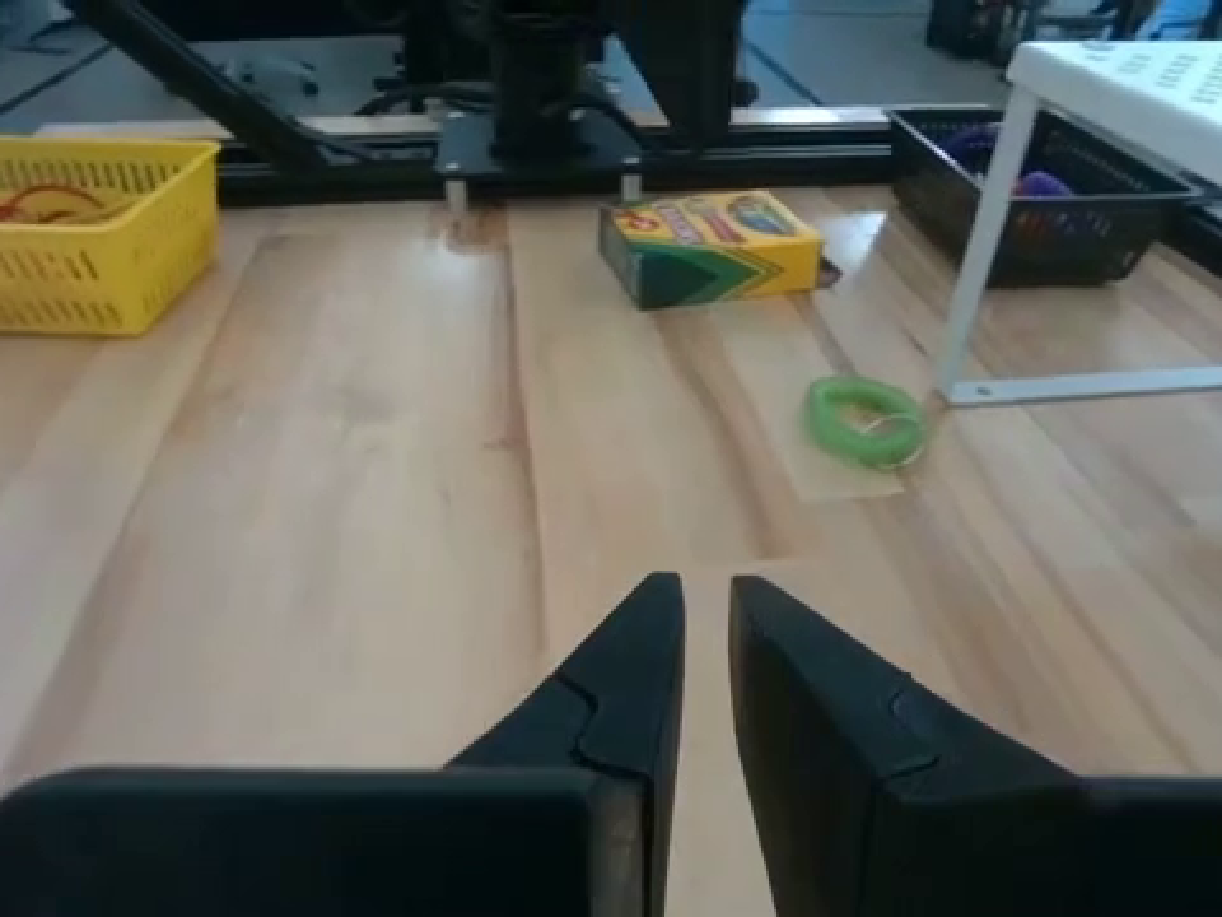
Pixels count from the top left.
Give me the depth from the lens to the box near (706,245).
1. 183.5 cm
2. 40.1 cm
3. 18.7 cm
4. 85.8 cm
2.
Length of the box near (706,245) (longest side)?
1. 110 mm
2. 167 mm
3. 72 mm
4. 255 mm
1.
